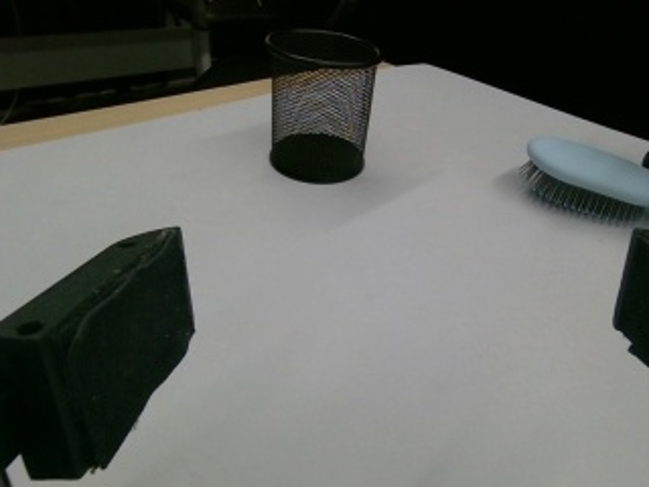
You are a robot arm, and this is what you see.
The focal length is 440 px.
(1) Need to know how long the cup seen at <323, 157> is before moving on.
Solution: around 12.8 cm
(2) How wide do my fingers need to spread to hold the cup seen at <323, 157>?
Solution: 7.5 cm, roughly.
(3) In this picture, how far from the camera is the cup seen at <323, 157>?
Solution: The camera is 34.9 cm from the cup seen at <323, 157>.
